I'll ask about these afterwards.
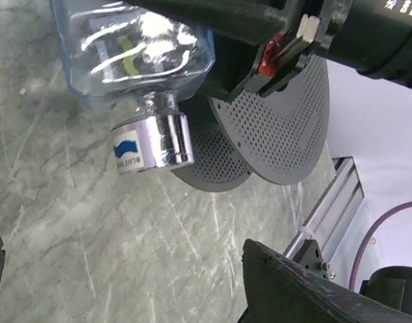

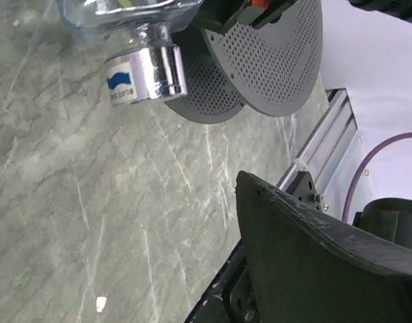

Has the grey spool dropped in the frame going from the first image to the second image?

no

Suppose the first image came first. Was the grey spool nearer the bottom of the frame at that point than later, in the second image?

yes

